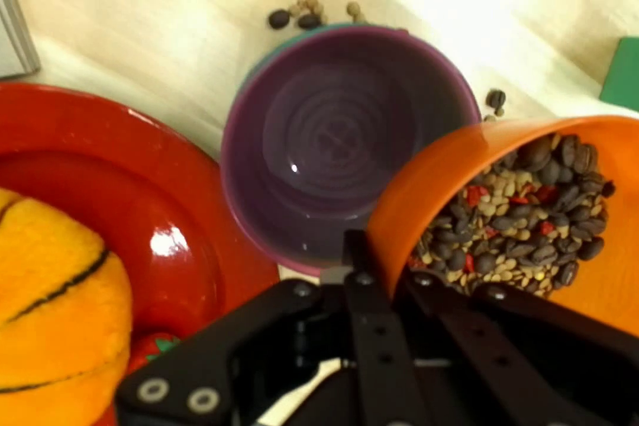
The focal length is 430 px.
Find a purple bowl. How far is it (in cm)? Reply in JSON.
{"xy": [339, 135], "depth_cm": 24.1}
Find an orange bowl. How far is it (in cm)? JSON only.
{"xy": [428, 183], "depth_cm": 13.6}
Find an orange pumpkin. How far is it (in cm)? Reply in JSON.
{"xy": [32, 308], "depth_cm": 18.5}
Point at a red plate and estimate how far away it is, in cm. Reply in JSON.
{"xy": [168, 207], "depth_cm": 26.0}
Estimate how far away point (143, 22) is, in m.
0.218
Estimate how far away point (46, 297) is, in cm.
18.9
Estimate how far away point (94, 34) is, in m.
0.219
